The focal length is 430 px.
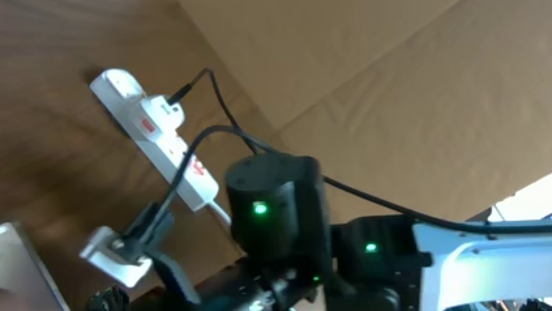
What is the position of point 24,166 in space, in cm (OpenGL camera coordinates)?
(-22.8, -1.1, -41.2)

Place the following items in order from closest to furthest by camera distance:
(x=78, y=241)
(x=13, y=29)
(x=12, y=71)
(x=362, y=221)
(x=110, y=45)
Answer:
(x=362, y=221)
(x=78, y=241)
(x=12, y=71)
(x=13, y=29)
(x=110, y=45)

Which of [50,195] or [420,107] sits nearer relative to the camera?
[50,195]

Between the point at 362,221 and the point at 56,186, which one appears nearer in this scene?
the point at 362,221

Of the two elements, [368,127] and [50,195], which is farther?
[368,127]

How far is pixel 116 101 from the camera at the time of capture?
21.64 inches

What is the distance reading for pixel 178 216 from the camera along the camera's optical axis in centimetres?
54.7

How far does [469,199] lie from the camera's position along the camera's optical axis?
0.904 metres

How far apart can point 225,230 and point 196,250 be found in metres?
0.078

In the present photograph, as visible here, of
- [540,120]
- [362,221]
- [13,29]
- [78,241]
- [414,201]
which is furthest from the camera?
[414,201]

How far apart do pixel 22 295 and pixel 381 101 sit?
0.733m

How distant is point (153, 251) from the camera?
0.923ft

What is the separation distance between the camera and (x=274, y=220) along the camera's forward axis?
0.972 ft

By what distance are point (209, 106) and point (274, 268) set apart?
52.5cm

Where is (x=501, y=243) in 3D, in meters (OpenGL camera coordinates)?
(0.175, -0.068, -0.308)

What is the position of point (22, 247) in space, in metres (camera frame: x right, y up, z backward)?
(-0.204, -0.075, -0.364)

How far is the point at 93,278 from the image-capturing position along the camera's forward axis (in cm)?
39.9

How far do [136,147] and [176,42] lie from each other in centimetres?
34.7

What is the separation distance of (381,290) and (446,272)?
5.3 cm

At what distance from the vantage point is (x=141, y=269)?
0.930ft

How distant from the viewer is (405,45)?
0.852 meters

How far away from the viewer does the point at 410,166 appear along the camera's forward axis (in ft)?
3.020

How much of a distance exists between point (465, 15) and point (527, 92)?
0.201 m
